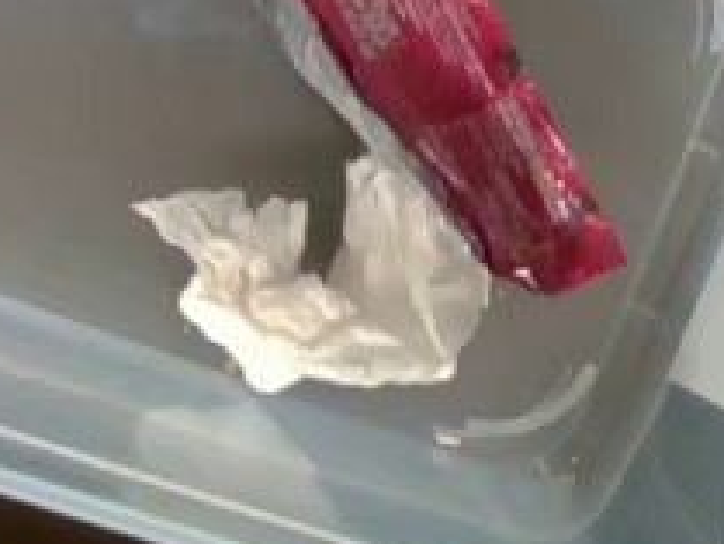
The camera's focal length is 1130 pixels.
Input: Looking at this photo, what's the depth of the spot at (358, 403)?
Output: Approx. 30.5 cm.
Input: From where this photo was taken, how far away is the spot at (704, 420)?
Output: Approx. 25.4 cm.
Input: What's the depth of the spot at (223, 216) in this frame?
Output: Approx. 27.2 cm.
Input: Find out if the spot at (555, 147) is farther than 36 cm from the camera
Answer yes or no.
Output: No.
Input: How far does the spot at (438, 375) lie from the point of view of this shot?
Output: Approx. 27.4 cm.
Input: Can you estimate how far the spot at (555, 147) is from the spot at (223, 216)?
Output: Approx. 8.1 cm.
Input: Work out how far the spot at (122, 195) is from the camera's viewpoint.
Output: Approx. 30.1 cm.
